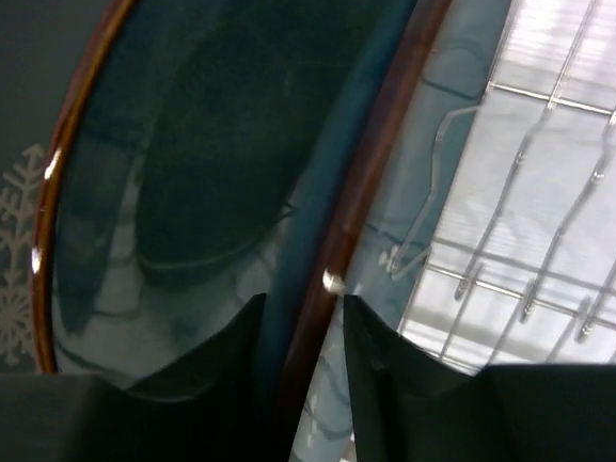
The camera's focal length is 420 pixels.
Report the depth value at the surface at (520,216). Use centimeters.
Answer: 24.7
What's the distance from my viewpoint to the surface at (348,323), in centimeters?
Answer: 12.8
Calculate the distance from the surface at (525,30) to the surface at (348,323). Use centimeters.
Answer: 18.6
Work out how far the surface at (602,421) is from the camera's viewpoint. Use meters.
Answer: 0.031
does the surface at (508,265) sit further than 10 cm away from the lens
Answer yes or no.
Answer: Yes
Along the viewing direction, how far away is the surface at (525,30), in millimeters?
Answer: 214
